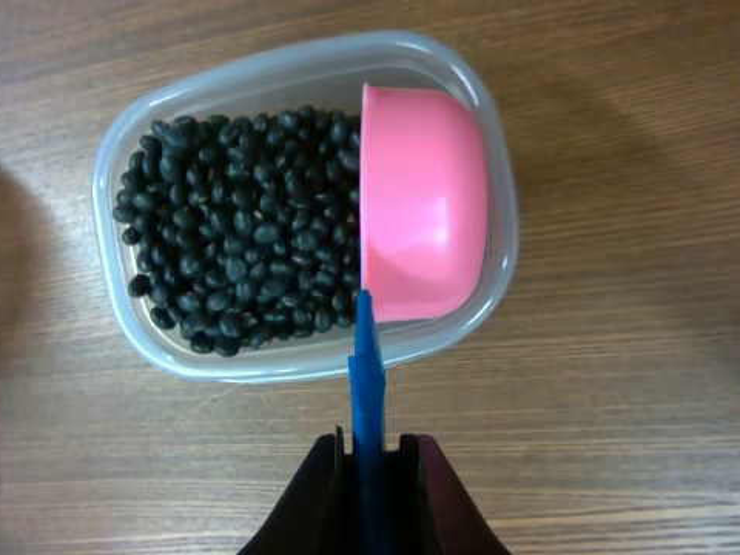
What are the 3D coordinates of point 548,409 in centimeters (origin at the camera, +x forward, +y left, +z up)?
(24.0, -8.6, -6.4)

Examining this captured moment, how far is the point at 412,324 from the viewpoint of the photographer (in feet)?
0.61

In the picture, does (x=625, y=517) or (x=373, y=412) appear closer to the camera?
(x=373, y=412)

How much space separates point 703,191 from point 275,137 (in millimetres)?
192

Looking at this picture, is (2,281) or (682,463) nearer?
(682,463)

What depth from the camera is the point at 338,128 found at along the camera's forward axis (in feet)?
0.69

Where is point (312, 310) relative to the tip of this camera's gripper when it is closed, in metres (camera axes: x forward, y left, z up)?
(0.111, 0.025, 0.021)

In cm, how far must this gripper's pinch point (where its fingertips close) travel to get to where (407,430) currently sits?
16.7

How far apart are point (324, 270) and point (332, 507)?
14.5 centimetres

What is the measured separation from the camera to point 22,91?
11.39 inches

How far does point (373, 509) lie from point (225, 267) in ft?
0.48

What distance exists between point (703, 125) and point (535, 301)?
0.355ft

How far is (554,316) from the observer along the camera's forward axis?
0.24 meters

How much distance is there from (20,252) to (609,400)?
1.093 ft

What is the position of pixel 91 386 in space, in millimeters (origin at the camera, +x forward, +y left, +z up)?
(290, 161, -63)

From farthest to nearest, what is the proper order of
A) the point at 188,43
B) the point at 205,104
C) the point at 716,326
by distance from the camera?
the point at 188,43 > the point at 716,326 > the point at 205,104

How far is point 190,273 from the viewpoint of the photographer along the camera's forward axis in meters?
0.20

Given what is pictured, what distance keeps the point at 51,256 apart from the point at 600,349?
303mm

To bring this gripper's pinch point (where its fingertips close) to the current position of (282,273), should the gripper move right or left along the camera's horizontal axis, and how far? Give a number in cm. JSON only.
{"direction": "left", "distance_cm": 3.7}

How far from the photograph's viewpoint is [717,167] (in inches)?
8.67

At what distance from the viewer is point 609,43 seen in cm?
22.6

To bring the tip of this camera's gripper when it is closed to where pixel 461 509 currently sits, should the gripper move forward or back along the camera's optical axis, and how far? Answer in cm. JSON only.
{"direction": "back", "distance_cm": 2.9}

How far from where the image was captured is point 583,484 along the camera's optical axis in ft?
0.78

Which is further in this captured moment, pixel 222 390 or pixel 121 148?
pixel 222 390

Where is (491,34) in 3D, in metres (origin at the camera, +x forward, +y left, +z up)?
(0.237, -0.058, 0.116)

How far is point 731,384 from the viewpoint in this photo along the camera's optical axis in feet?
0.73

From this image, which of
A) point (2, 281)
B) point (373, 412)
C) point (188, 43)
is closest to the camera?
point (373, 412)
